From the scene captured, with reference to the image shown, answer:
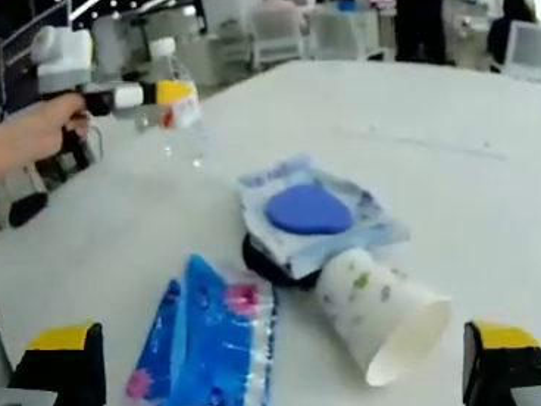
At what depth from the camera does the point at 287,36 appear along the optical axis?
2.575 meters

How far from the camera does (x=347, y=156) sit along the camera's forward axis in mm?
429

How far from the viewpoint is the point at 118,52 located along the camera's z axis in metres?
4.310

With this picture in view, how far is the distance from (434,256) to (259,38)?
2914 millimetres

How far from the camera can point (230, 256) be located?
305mm

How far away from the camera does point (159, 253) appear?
1.068 feet

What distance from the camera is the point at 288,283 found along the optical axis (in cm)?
25.8

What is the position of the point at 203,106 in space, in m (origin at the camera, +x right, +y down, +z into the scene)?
(-0.176, -0.251, 0.777)

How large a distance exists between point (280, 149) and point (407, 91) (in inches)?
14.89

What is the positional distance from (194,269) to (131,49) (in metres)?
5.356

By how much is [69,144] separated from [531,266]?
49.6 centimetres

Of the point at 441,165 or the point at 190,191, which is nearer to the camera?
the point at 441,165

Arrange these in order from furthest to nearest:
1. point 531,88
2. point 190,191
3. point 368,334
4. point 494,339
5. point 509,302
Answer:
point 531,88 → point 190,191 → point 509,302 → point 368,334 → point 494,339

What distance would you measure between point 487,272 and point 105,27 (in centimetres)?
571.1

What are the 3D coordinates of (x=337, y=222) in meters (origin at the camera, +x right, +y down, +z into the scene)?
(0.059, 0.018, 0.273)

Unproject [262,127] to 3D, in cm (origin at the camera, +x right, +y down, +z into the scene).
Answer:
(-1.6, -14.2, 57.4)

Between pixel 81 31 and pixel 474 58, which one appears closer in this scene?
pixel 81 31

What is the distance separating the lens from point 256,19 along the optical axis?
8.441ft

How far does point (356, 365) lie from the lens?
0.190m

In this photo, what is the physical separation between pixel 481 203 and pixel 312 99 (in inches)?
18.56

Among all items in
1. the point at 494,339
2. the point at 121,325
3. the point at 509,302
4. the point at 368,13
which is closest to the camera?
the point at 494,339

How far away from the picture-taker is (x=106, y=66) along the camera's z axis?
432.7cm

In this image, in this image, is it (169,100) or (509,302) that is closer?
(509,302)
